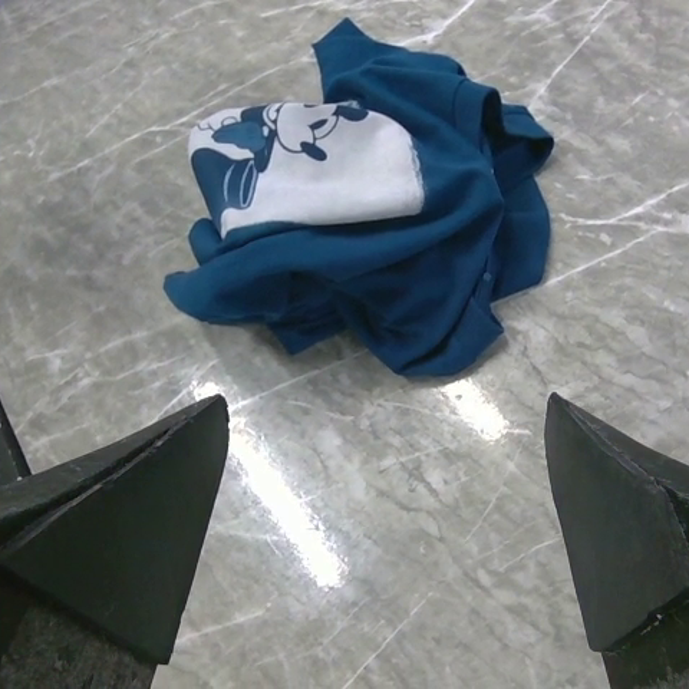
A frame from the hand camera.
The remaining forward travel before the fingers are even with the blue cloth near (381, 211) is 164mm.
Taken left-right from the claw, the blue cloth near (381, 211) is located 8mm left.
